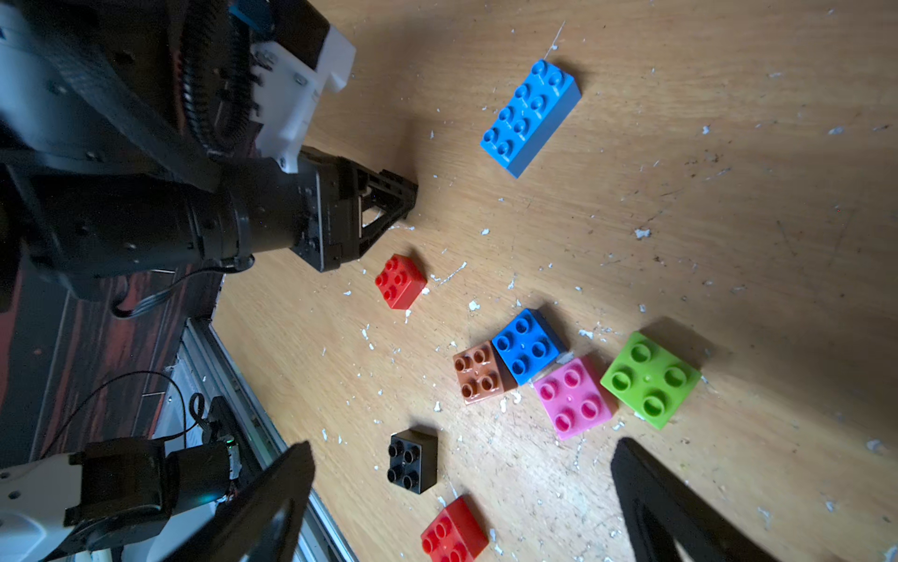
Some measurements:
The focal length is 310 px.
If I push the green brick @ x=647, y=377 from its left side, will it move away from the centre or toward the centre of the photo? Away from the centre
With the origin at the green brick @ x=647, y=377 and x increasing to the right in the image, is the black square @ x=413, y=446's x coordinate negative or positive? Negative
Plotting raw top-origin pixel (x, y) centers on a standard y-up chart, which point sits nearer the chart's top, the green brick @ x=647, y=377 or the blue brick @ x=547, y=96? The green brick
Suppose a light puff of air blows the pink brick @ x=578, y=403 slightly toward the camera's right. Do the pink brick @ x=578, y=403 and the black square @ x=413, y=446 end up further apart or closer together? Further apart
